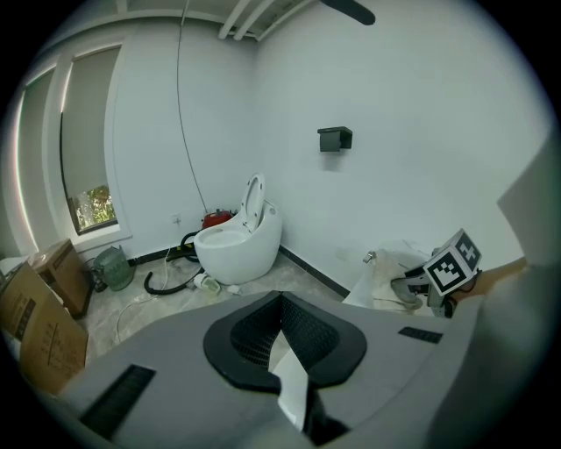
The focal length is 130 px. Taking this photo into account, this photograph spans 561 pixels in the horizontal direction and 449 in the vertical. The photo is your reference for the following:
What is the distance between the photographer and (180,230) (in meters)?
1.293

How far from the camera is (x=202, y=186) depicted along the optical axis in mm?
1300

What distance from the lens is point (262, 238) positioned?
0.904 m

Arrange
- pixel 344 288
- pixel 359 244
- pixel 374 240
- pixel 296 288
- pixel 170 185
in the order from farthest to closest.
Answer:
pixel 170 185
pixel 296 288
pixel 344 288
pixel 359 244
pixel 374 240

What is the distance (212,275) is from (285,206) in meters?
0.859

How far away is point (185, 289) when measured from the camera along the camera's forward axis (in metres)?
0.890

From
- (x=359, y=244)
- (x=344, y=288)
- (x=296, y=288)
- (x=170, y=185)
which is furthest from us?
(x=170, y=185)

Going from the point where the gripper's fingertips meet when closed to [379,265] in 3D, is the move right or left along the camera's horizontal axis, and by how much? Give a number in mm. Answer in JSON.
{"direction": "right", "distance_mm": 235}

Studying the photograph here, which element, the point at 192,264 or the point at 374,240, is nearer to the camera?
the point at 374,240

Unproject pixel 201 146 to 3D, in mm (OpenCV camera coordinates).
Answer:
(-819, -808, 1148)

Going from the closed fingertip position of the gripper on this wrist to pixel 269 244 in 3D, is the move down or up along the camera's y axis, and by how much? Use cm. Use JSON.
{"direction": "down", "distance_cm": 10.1}

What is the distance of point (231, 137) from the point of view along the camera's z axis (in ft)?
4.230

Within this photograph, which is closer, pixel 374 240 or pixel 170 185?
pixel 374 240

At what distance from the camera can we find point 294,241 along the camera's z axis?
1260mm

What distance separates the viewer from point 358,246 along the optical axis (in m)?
0.765

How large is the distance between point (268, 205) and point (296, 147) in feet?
1.693

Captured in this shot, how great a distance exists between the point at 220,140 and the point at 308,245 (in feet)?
4.651

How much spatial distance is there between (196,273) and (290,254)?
0.937 meters

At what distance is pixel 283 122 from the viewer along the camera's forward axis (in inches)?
38.65

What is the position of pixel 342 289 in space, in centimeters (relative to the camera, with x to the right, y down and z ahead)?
(48.6, 51.8, 90.8)

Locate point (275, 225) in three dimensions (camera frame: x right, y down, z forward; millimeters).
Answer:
(-29, 19, 958)

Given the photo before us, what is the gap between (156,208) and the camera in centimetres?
107.1

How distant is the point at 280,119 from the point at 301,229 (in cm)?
100.7

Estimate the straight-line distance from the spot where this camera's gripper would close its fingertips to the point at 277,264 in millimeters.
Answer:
1226

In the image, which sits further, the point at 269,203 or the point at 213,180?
the point at 213,180

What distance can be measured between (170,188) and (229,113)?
1037 millimetres

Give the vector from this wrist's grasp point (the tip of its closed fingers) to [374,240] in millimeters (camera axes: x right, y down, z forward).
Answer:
(548, 49, 564)
